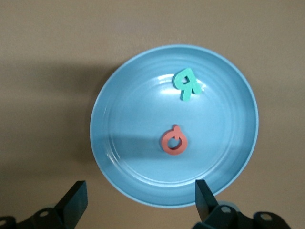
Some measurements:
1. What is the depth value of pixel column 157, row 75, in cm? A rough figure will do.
Depth: 21 centimeters.
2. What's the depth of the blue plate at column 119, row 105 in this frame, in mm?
216 millimeters, roughly.
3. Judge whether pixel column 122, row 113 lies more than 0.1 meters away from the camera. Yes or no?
Yes
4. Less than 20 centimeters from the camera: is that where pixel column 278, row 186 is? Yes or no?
No
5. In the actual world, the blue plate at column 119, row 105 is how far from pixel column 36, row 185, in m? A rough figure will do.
I get 0.15 meters.
